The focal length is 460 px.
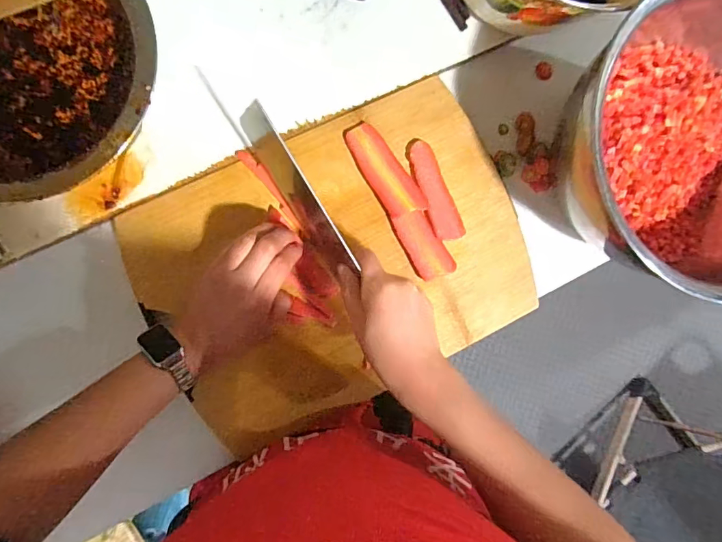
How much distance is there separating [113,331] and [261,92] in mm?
311

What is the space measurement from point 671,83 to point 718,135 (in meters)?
0.097

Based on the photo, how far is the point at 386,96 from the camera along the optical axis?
482mm

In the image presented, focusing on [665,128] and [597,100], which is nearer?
[597,100]

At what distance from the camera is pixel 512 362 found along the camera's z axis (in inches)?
59.98

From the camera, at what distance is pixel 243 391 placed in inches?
18.09

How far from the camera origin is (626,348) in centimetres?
163.2

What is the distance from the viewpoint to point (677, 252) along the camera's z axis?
521 millimetres

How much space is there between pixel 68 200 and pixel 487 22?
1.494 ft

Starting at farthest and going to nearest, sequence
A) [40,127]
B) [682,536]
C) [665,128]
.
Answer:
[682,536]
[665,128]
[40,127]

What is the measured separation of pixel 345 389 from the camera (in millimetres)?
480

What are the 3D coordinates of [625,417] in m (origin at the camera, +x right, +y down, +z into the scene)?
(0.860, 0.476, 1.509)

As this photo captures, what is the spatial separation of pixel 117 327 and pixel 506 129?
0.495 meters

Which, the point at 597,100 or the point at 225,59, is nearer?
the point at 597,100

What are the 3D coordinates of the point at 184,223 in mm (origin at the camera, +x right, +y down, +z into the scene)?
(-172, -46, 447)

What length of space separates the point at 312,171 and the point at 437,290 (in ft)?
0.593

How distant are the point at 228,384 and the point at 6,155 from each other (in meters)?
0.271

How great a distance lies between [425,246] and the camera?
0.479 m

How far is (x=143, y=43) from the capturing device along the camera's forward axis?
1.093 ft

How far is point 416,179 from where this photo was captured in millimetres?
481

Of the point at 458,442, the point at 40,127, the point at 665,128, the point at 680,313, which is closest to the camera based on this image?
the point at 458,442

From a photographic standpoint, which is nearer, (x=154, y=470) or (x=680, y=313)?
(x=154, y=470)

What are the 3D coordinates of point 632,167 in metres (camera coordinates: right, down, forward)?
(0.285, -0.109, 0.490)
